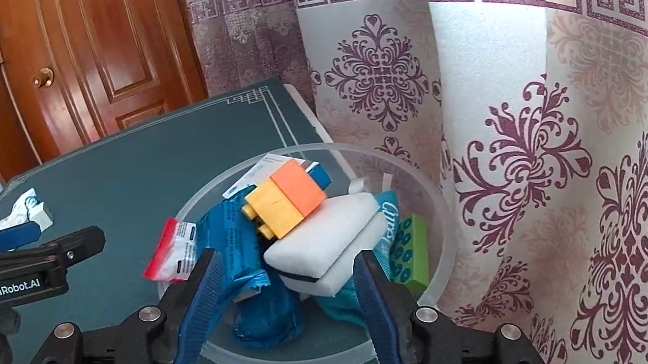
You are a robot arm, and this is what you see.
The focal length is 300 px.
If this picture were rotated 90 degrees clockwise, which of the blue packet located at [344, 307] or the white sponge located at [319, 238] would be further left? the blue packet
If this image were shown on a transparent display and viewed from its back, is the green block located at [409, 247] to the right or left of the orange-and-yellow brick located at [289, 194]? left
